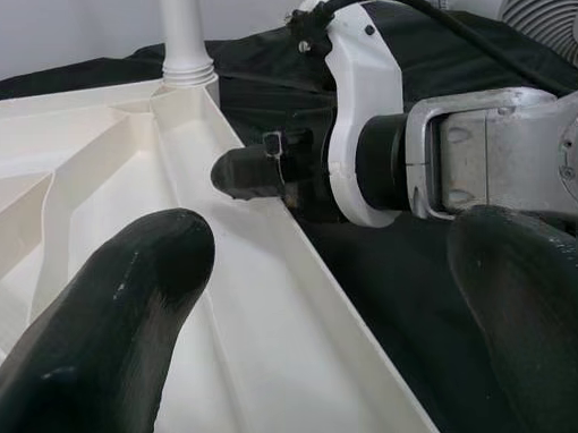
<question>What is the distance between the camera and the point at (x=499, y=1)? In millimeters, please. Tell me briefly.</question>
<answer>From the lens, the point at (x=499, y=1) is about 630 millimeters away.</answer>
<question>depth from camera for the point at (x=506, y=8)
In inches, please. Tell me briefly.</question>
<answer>From the lens, the point at (x=506, y=8) is about 24.9 inches away.</answer>
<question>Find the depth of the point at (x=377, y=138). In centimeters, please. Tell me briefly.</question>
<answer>The camera is separated from the point at (x=377, y=138) by 19.5 centimeters.</answer>
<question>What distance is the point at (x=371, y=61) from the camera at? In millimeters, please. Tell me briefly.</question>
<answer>In this image, the depth of the point at (x=371, y=61) is roughly 207 millimeters.</answer>
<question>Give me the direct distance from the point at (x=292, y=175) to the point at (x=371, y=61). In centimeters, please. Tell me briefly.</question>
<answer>As the crow flies, the point at (x=292, y=175) to the point at (x=371, y=61) is 6.3 centimeters.</answer>
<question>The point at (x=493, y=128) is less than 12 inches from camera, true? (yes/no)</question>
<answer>Yes</answer>
